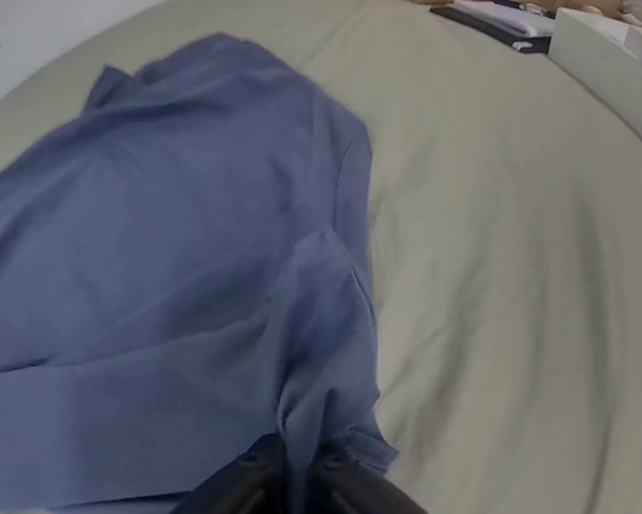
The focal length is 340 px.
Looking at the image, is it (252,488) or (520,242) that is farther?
(520,242)

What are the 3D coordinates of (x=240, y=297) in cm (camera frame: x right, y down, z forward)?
(-4.1, 2.0, 16.9)

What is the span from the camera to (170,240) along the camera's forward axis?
0.197 meters

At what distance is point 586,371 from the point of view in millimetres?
127

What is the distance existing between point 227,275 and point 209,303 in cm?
1.8

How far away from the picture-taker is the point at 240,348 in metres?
0.151

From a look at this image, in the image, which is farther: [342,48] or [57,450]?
[342,48]

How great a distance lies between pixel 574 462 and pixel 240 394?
0.158m

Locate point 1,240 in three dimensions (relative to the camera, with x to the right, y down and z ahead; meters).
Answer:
(-0.288, -0.026, 0.219)

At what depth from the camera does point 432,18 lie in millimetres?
357

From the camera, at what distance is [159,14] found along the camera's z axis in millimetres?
591

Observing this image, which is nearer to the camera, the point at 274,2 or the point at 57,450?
the point at 57,450

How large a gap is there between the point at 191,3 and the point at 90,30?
15.14 inches

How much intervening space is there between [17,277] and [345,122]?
0.935 ft

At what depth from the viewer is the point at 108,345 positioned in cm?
16.1

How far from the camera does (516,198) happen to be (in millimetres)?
187

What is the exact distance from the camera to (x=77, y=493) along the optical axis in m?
0.116

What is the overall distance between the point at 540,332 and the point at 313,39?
1.168 ft

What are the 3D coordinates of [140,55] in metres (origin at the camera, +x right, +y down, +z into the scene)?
(-0.267, -0.321, 0.422)

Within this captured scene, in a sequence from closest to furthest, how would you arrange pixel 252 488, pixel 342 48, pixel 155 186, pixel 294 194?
pixel 252 488 < pixel 294 194 < pixel 155 186 < pixel 342 48

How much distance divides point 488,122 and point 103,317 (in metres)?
0.295

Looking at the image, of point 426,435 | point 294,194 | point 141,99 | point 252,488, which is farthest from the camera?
point 141,99

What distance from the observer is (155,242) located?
0.651ft
